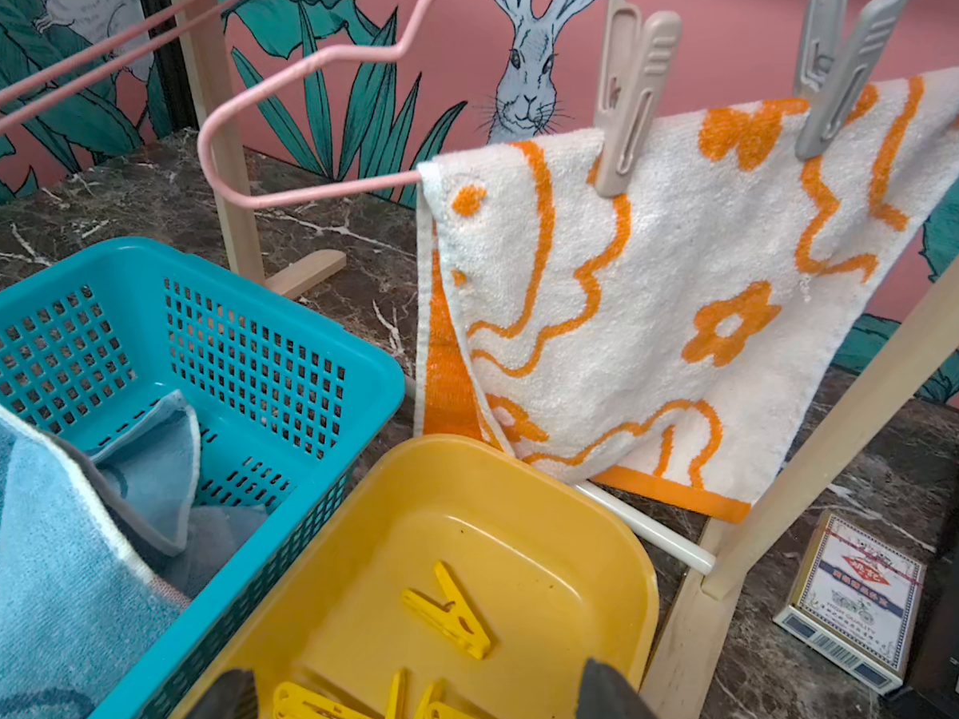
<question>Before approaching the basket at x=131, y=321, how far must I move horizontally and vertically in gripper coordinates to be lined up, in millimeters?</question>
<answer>215 millimeters to the left / 53 millimeters down</answer>
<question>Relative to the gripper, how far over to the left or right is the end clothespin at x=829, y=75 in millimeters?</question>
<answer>157 millimeters to the right</answer>
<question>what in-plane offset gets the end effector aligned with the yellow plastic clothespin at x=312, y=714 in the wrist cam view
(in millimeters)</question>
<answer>49 millimeters to the left / 166 millimeters down</answer>
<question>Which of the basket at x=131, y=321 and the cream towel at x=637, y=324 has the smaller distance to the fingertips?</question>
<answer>the cream towel</answer>
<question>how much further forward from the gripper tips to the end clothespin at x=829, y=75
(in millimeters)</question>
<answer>169 millimeters</answer>
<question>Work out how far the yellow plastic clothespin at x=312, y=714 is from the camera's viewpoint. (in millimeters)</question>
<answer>265 millimeters</answer>
